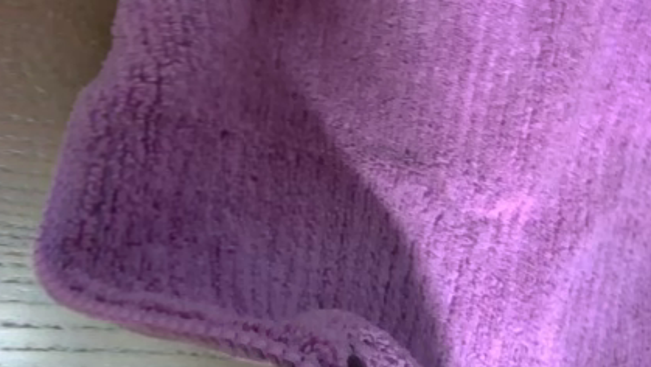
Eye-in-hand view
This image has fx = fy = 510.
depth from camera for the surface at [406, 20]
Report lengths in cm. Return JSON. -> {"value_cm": 17.0}
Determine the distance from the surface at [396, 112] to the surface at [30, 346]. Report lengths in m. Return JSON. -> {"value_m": 0.134}
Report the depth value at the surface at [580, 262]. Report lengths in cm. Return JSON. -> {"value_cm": 19.4}
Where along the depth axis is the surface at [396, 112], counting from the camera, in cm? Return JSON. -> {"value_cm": 16.8}
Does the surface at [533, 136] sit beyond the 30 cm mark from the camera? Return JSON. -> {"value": false}
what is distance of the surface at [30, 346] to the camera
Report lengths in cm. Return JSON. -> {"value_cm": 14.7}
